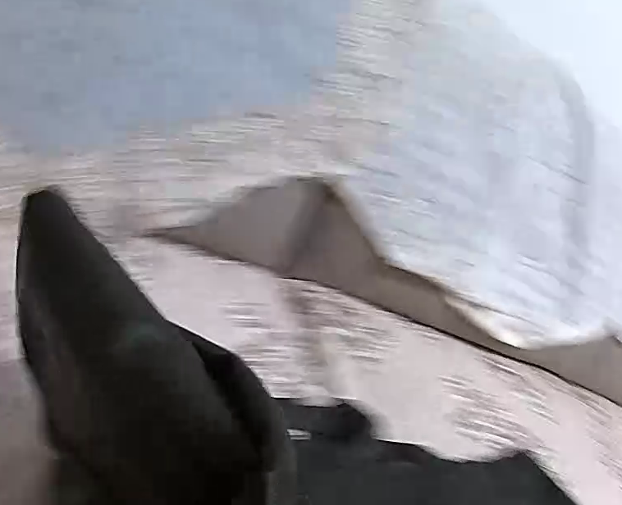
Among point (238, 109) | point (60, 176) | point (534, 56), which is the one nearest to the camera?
point (60, 176)

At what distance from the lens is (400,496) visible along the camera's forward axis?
0.368 metres

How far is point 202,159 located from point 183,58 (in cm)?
12.0

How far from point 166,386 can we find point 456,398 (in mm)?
576

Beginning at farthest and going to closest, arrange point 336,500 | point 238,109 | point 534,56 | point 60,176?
point 534,56
point 238,109
point 60,176
point 336,500

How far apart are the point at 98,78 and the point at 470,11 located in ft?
1.786

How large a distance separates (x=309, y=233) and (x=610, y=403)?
2.914ft

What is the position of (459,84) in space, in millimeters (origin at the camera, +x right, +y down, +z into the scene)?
(220, -257, 704)

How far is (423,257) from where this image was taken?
0.712 metres

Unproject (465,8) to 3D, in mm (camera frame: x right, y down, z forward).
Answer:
(242, -389, 694)

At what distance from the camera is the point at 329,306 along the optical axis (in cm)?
68.1

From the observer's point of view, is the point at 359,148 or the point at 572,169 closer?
the point at 359,148

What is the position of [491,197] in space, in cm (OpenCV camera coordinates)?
(27.8, -9.6, 74.9)

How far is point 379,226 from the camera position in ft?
2.282

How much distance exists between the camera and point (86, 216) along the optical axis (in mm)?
508

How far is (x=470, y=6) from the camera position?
698 millimetres

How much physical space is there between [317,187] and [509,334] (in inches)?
16.13

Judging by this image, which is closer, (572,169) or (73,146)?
(73,146)

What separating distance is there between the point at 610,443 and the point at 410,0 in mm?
831

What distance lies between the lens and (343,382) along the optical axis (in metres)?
0.535

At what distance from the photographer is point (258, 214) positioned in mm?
631

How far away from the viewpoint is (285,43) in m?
0.578

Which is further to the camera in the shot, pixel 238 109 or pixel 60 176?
pixel 238 109
